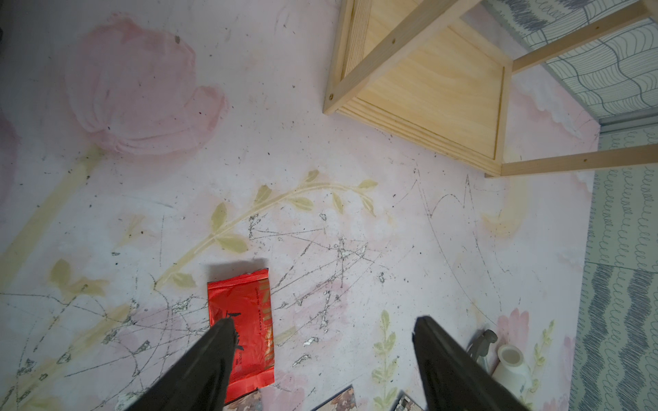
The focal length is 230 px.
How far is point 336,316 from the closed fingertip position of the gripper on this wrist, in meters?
0.189

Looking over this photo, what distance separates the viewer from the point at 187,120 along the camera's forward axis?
20.6 centimetres

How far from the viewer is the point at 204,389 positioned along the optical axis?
75 millimetres

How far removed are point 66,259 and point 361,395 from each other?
1.045 ft

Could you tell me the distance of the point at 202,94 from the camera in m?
0.211

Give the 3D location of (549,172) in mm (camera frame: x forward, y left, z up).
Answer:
(307, -300, 35)

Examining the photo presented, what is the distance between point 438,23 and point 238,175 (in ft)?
0.618

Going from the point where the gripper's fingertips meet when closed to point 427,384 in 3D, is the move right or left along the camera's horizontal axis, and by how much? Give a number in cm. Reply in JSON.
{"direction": "right", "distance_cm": 3.8}

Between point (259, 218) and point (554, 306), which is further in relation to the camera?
point (554, 306)

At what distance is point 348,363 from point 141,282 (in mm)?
231

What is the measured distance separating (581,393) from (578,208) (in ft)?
1.338

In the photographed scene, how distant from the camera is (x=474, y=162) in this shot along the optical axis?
33.3cm

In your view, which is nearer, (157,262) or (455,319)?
(157,262)

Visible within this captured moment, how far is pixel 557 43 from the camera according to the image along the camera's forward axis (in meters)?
0.320

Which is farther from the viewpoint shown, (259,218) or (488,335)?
(488,335)

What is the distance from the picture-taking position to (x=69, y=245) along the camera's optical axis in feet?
0.572

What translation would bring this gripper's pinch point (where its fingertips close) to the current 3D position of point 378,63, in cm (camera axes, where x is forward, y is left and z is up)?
(7.3, -3.9, 14.4)

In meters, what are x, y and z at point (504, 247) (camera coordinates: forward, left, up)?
(0.404, -0.315, -0.078)

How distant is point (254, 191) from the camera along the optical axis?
0.230 metres

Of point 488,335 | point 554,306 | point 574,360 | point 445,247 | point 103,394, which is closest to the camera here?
point 103,394

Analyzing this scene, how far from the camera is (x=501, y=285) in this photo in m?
0.400

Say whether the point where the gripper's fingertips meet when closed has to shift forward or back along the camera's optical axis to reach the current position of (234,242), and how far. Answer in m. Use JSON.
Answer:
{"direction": "forward", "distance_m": 0.128}

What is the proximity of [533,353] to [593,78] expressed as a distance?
55.5 cm

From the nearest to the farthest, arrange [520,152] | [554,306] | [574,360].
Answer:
[520,152], [554,306], [574,360]

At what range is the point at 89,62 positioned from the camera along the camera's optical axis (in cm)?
17.9

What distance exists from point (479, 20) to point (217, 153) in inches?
17.92
